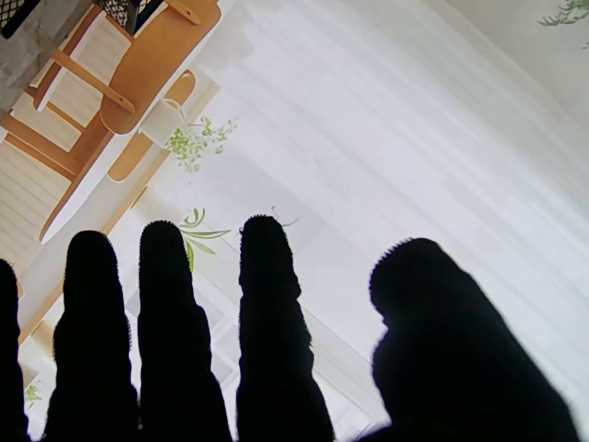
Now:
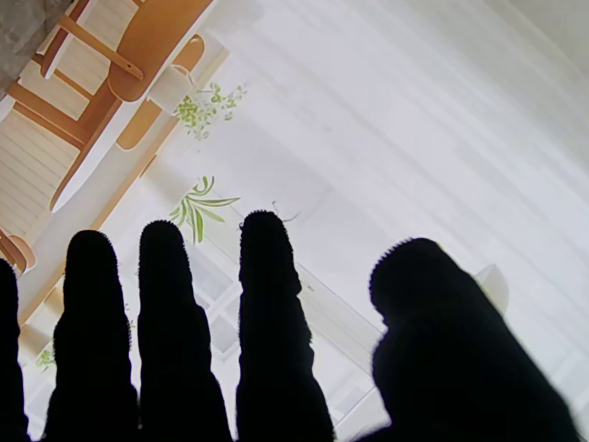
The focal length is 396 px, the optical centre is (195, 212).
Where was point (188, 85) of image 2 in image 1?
[179, 118]
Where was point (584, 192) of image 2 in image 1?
[571, 226]
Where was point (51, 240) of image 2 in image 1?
[41, 270]
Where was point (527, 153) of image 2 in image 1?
[514, 187]
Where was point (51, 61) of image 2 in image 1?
[44, 93]
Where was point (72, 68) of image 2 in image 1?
[65, 101]
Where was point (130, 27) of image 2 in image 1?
[123, 62]
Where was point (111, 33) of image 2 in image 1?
[103, 68]
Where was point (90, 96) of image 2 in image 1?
[82, 128]
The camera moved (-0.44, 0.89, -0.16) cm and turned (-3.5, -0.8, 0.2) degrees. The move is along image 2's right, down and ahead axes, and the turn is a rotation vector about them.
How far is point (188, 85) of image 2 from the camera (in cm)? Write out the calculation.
Match in image 1: (179, 118)
Lens distortion: small
Corrected for the turn = (179, 118) rotated by (3.5, 0.8, -0.2) degrees = (184, 92)
Shift in y = 92 - 85 = 7 px, too small to triangulate
Depth ≈ 42.9 cm
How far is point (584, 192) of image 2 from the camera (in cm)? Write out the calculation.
Match in image 1: (571, 226)
Lens distortion: too large to triangulate
Depth ≈ 41.6 cm
